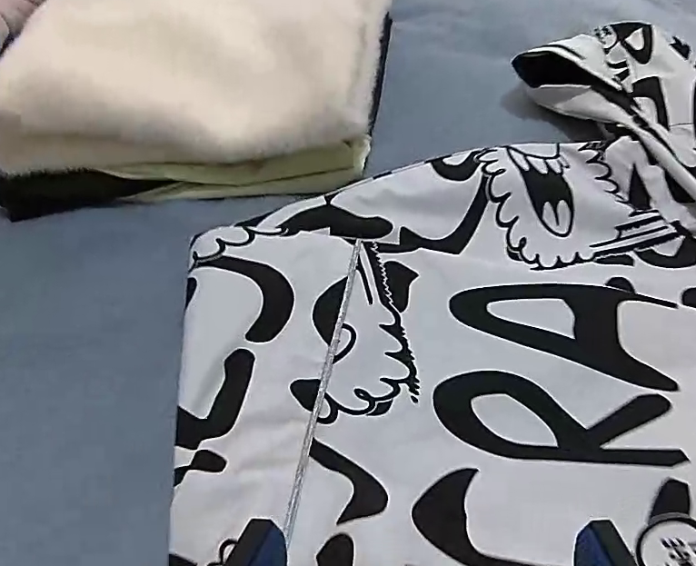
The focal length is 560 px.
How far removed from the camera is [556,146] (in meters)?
0.34

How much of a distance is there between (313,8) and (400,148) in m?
0.11

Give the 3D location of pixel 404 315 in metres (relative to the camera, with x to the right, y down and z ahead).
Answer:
(0.025, 0.015, 0.251)

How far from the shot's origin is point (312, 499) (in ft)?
0.63

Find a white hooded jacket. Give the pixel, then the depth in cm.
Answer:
(608,364), 22.9 cm

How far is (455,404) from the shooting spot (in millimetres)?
225

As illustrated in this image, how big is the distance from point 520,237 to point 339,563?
20.7 centimetres

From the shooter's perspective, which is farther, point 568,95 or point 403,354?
point 568,95

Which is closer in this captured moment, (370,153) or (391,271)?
(391,271)

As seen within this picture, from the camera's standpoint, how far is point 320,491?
0.19 m

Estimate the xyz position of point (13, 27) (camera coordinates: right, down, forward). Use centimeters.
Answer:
(-41.8, -33.5, 55.5)

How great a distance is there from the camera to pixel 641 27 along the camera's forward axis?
1.425ft

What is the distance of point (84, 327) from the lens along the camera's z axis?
0.903 ft

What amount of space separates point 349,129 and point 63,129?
0.565 feet

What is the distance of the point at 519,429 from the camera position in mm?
217

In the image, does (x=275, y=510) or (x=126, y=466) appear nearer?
(x=275, y=510)

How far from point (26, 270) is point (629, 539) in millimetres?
350

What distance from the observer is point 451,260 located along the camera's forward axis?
0.879ft
